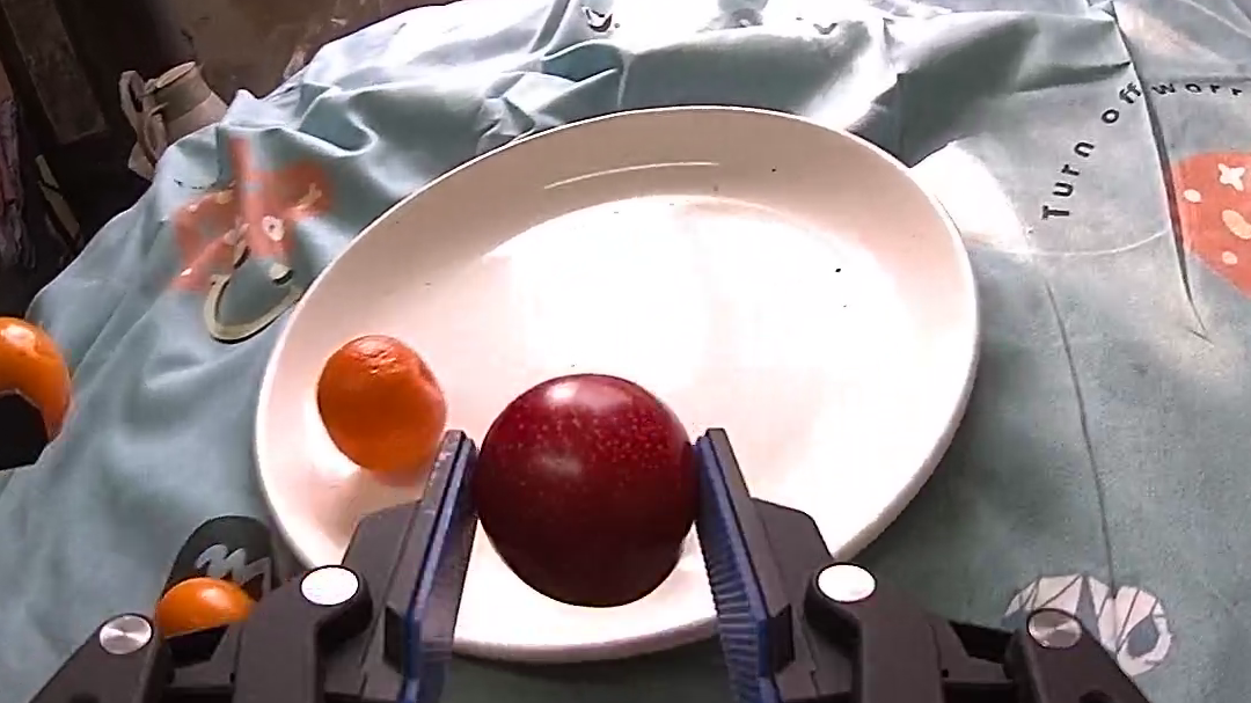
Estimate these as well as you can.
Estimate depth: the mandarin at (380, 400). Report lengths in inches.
About 8.4 in.
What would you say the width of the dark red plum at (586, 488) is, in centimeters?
I'd put it at 3.7 cm.
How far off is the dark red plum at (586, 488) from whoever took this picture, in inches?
That's 4.1 in.
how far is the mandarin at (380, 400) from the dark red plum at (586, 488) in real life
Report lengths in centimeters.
It comes to 12.7 cm.
